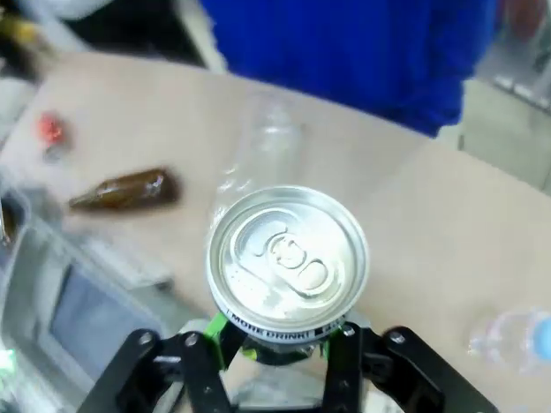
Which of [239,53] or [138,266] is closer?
[138,266]

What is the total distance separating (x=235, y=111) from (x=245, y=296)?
0.383 metres

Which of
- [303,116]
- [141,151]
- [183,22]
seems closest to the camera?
[303,116]

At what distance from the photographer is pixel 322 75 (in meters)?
0.420

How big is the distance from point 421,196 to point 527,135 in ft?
4.113

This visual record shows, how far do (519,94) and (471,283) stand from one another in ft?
4.668

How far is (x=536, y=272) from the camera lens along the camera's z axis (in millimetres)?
288

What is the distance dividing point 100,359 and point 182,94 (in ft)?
1.397

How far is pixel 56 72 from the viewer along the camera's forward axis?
63.6 cm

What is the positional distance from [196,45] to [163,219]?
0.856m

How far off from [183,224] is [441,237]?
0.321m

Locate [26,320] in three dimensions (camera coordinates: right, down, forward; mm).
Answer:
(-402, 182, 379)

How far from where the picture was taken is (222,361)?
11.1cm

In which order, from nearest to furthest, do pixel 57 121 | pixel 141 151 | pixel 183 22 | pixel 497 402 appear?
pixel 497 402 → pixel 141 151 → pixel 57 121 → pixel 183 22

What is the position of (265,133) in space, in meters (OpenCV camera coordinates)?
(-0.014, -0.098, 0.423)

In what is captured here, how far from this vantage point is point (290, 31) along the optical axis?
369mm

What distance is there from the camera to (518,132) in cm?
111.0

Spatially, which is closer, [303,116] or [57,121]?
[303,116]

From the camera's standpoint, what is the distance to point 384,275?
13.16 inches

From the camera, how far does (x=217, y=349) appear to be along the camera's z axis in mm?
109

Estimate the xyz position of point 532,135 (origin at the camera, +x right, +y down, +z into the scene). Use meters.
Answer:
(1.158, -0.329, 1.090)

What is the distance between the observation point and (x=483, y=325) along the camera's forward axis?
0.948 feet

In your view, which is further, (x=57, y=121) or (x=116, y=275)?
(x=57, y=121)
